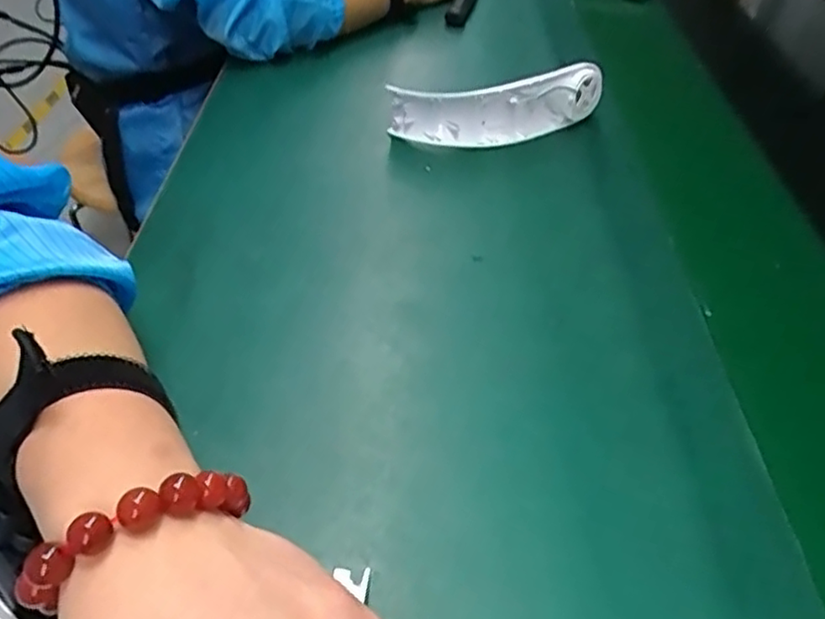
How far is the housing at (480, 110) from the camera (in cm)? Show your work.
Edge pixels: (391, 121), (600, 98)
True size ≈ 18.3 cm
Apparent size = √((600 − 391)² + (121 − 98)²) = 210 px
Focal length ≈ 630 px
Distance = focal length × true size ÷ apparent size = 630 × 18.3 ÷ 210 = 54.9 cm
